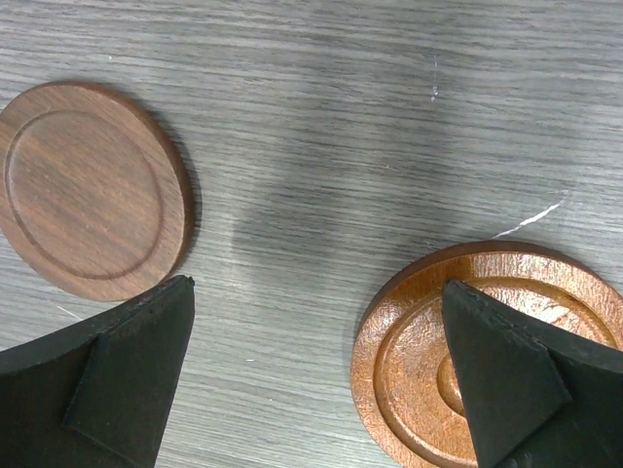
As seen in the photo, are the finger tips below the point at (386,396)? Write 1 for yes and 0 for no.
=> 0.
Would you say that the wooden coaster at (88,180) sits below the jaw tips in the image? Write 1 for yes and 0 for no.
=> 0.
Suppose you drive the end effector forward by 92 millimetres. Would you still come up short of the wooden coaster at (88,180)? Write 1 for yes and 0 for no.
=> 0
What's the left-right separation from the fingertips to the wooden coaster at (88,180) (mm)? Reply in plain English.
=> From here, 91 millimetres left.
